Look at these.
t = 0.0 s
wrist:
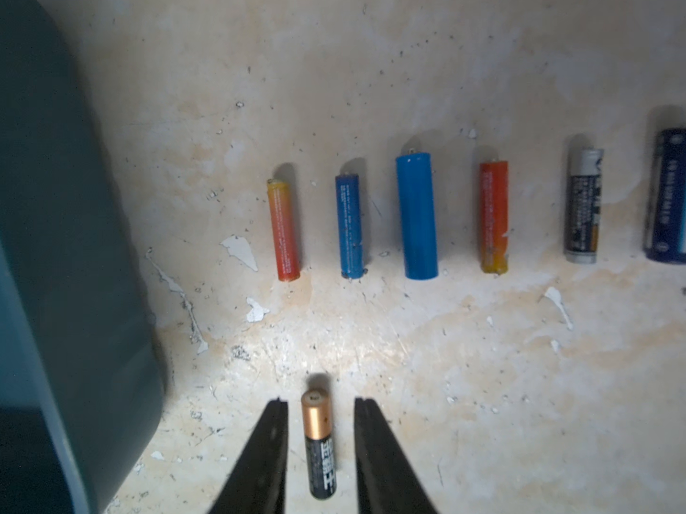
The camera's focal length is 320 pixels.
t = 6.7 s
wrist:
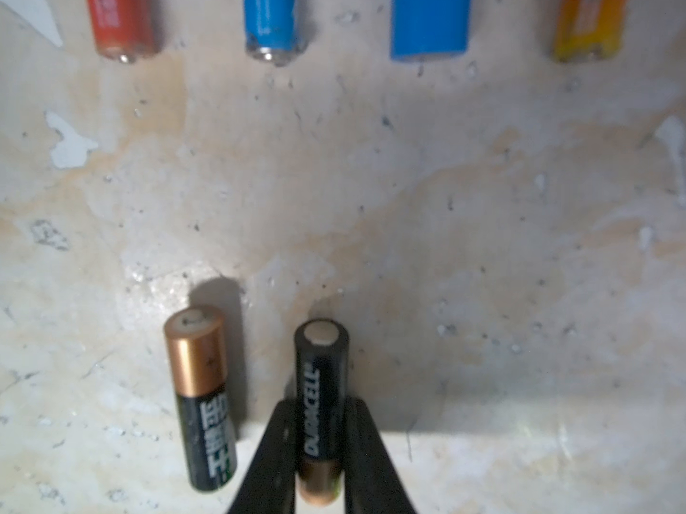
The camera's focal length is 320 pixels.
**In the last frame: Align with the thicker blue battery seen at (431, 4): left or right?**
Pretty sure it's right.

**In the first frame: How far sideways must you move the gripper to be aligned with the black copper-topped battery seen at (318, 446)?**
Best guess: 0.5 cm right.

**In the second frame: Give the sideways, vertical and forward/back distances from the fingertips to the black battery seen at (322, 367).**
0.3 cm right, 2.9 cm up and 0.8 cm back to get there.

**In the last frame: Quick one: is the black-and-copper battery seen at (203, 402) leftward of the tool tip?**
yes

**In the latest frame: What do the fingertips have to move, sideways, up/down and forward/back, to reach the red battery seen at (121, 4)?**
You'd move 3.4 cm left, 9.7 cm up and 0.6 cm forward.

